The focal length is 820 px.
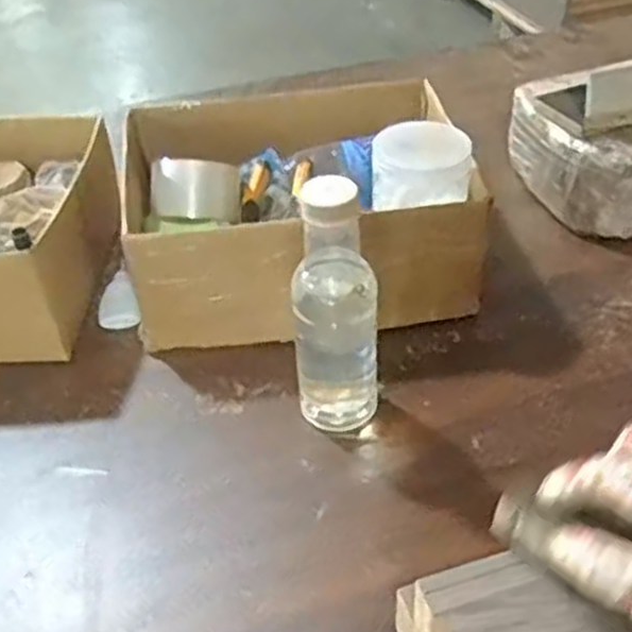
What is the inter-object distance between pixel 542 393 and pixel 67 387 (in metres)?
0.404

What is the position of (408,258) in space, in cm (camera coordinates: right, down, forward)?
(8.0, -4.9, 70.5)

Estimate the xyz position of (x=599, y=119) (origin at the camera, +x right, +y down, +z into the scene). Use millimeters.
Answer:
(273, -189, 794)

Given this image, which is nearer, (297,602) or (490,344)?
(297,602)

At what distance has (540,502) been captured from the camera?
1.354 ft

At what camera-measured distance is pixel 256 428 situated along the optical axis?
666mm

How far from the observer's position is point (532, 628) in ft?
1.282

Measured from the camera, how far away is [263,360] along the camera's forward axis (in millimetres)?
727

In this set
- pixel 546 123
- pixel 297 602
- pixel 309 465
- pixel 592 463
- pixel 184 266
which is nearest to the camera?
pixel 592 463

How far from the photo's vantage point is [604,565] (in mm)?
362

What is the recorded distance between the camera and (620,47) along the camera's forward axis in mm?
1186

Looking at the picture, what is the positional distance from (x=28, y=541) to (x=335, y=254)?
12.05 inches

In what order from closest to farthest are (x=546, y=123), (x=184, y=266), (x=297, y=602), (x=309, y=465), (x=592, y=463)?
(x=592, y=463), (x=297, y=602), (x=309, y=465), (x=184, y=266), (x=546, y=123)

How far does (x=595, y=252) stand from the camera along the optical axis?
816mm

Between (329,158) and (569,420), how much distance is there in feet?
1.207

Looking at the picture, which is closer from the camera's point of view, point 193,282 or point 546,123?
point 193,282

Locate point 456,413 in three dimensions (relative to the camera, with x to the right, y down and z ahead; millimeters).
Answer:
(114, 80, 663)

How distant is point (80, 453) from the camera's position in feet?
2.135

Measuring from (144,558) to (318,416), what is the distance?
0.173 metres

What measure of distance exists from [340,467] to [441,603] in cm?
22.7

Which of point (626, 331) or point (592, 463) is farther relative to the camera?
point (626, 331)

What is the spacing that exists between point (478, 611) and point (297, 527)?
20.7 cm

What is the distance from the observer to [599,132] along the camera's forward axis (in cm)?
79.2
